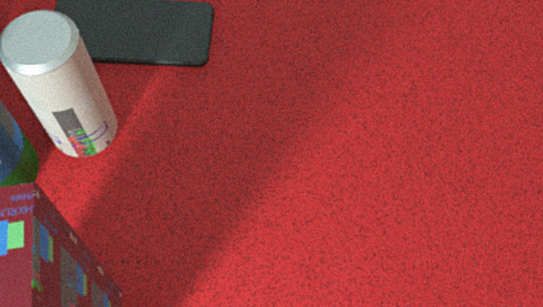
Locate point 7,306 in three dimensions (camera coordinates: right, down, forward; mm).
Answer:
(-115, 67, 303)

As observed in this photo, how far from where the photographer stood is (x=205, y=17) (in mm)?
611

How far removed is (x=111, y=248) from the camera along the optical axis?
0.525m

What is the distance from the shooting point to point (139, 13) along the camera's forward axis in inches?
24.13

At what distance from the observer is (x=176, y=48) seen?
59.6cm

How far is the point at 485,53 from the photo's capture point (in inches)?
23.70

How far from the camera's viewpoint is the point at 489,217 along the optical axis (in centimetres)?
53.3

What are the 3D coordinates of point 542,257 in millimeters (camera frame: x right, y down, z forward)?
(214, 82, 518)

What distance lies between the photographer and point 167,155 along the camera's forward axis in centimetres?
55.9

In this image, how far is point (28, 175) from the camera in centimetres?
53.6

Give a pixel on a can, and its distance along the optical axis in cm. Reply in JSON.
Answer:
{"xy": [59, 81], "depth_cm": 45.5}

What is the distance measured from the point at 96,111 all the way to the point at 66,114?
0.028m
